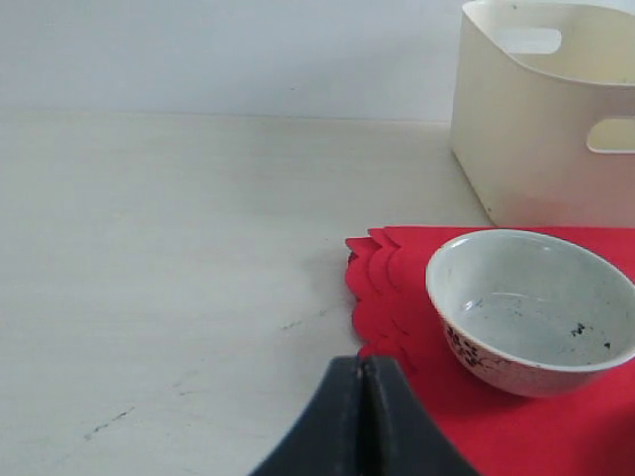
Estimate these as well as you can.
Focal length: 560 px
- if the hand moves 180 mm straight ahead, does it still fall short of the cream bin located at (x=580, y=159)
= Yes.
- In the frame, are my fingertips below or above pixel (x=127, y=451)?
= Above.
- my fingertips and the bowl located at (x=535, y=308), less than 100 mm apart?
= No.
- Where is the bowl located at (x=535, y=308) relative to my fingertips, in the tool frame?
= Right 113 mm, down 96 mm and forward 234 mm.
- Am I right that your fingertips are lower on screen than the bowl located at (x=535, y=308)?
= Yes.
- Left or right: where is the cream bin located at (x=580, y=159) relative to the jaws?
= right
